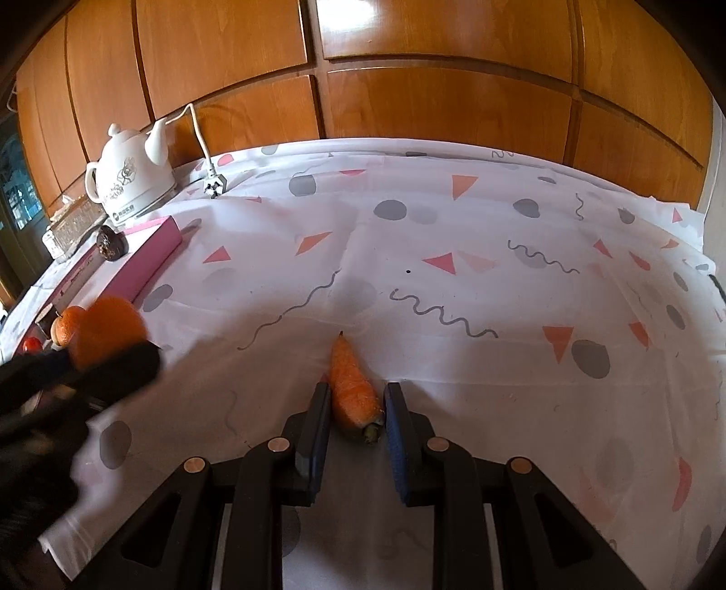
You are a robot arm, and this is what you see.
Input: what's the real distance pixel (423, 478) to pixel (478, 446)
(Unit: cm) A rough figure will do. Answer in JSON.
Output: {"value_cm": 5}
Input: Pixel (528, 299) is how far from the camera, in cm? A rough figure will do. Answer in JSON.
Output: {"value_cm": 16}
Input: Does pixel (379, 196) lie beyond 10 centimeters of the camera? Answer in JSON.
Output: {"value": true}
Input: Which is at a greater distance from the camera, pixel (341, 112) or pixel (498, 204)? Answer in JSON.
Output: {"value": "pixel (341, 112)"}
